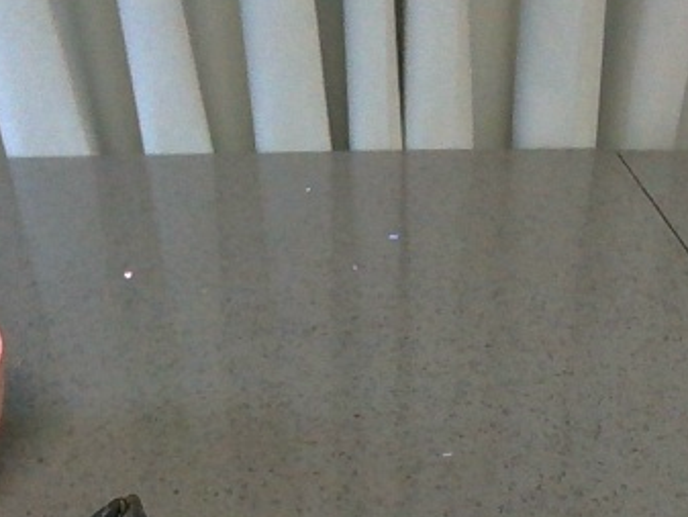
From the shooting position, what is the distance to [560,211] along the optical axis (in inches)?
23.33

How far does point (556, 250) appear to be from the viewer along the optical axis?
1.759 ft

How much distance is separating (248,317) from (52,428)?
0.128m

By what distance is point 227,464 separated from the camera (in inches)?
13.80

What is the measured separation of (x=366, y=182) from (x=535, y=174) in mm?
138

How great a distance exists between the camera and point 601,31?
0.682 m

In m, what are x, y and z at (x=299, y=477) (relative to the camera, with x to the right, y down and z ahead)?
(-0.019, 0.093, 0.340)

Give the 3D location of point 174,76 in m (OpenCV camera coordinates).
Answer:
(-0.143, -0.153, 0.716)

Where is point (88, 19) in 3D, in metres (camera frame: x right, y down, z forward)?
(-0.217, -0.203, 0.726)

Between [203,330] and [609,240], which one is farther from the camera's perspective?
[609,240]

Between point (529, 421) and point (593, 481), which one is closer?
point (593, 481)

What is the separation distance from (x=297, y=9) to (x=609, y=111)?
11.47 inches

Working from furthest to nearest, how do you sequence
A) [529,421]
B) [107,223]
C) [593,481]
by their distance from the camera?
1. [107,223]
2. [529,421]
3. [593,481]

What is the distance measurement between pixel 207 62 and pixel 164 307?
314mm

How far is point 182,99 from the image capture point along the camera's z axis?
0.725 metres

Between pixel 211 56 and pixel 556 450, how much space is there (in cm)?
50.2

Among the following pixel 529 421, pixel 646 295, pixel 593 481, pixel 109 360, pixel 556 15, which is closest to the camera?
pixel 593 481

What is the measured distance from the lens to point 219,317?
18.52 inches

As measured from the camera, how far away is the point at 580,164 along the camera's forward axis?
67.5cm

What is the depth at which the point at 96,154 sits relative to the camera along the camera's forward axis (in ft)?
2.499

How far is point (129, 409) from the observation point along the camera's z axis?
0.391 m

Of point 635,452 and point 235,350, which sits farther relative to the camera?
point 235,350

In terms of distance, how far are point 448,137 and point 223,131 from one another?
202 mm
